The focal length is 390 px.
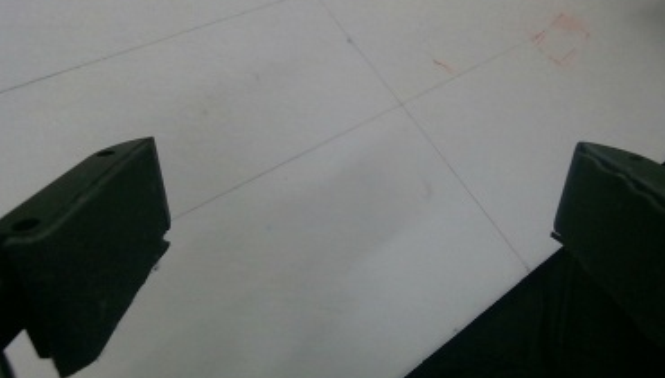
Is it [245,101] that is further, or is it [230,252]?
[245,101]

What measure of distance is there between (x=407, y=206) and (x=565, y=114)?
12.4 cm

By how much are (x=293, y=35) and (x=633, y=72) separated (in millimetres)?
227

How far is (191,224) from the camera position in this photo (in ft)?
0.557

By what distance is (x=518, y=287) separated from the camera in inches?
7.20

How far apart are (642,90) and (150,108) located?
0.300 m

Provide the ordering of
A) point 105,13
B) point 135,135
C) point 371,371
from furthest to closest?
point 105,13, point 135,135, point 371,371

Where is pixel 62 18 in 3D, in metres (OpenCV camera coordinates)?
(-0.138, -0.087, 0.200)

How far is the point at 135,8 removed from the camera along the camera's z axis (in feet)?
0.689

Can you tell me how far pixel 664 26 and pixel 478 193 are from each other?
0.225 m

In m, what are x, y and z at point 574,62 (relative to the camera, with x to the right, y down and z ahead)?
(0.158, -0.083, 0.251)

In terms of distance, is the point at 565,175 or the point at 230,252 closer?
the point at 230,252

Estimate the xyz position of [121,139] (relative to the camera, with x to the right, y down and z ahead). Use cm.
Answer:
(-9.7, -2.3, 17.9)

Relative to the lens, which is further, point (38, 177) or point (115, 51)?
point (115, 51)

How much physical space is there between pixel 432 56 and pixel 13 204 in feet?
0.723

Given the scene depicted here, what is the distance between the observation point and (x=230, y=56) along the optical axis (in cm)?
20.8

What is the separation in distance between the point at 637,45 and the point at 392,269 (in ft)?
0.818

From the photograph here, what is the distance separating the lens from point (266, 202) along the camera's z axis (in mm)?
179

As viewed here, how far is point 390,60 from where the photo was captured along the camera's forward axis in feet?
0.740

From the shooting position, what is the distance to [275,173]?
0.609 ft

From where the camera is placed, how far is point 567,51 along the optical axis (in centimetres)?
25.4

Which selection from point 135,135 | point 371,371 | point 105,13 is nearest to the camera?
point 371,371

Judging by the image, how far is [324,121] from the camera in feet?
0.662
